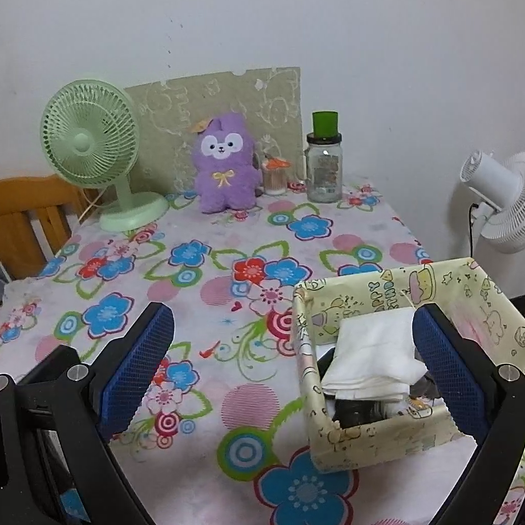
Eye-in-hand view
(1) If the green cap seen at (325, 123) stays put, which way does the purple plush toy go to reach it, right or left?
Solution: right
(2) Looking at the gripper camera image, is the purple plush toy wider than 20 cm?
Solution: no
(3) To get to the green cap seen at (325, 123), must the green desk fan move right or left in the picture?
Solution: right
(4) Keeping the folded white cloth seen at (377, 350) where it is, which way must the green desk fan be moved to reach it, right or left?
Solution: right
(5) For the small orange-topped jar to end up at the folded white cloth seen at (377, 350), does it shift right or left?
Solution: right
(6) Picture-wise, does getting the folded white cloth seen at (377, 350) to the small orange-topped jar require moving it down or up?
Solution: up
